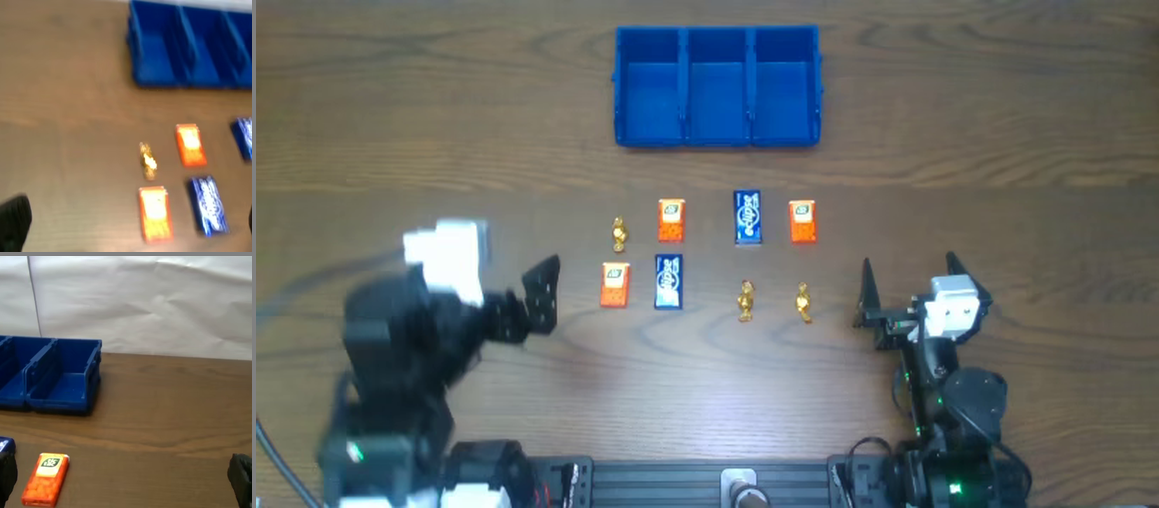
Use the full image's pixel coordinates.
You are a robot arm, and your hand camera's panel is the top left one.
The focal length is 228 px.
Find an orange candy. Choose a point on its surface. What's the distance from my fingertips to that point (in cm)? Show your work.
Where the fingertips would meet: at (135, 210), depth: about 9.6 cm
Orange candy: at (154, 211), depth: about 31.3 cm
Forward = object depth - fingertip depth = 31.3 - 9.6 = 21.7 cm
Right of the fingertips: about 2.6 cm
Down from the fingertips: about 8.2 cm
Distance = sqrt(forward^2 + right^2 + down^2) = sqrt(21.7^2 + 2.6^2 + 8.2^2) = 23.3 cm
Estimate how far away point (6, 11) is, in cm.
45.9
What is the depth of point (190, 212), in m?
0.325
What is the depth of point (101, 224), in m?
0.296
